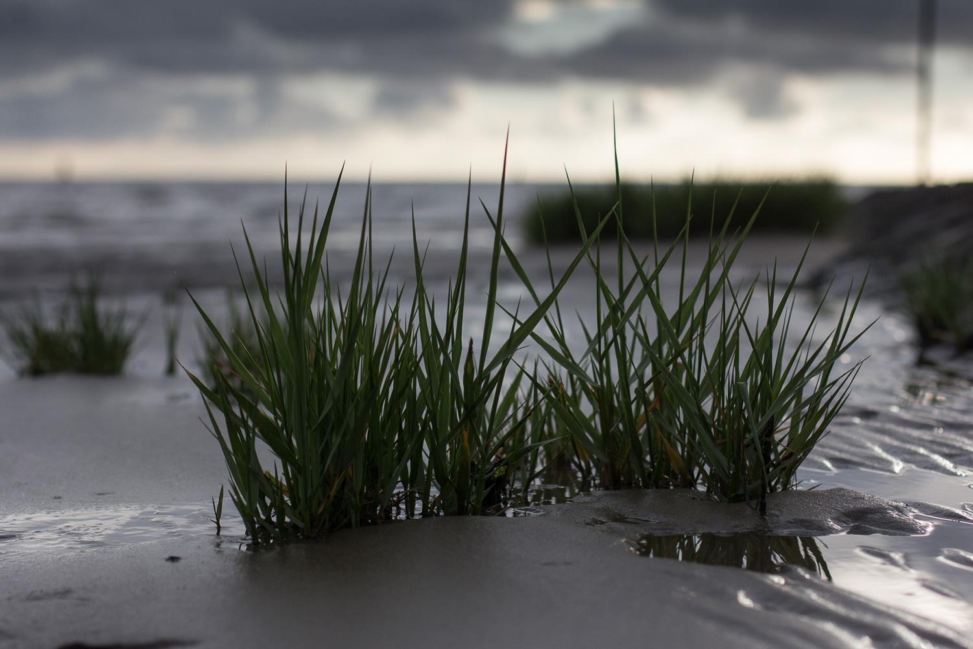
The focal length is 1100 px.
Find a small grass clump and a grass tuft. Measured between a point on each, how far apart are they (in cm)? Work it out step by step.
Small grass clump: at (369, 393), depth ≈ 80.8 cm
Grass tuft: at (502, 409), depth ≈ 90.3 cm
Offset across the image ≈ 10.1 cm
Depth offset = 90.3 − 80.8 = 9.5 cm
Straight-line distance = √(offset across the image² + depth offset²) = √(10.1² + 9.5²) = 13.9 cm
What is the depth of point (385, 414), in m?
0.825
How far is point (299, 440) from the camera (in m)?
0.774
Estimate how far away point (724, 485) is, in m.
0.883
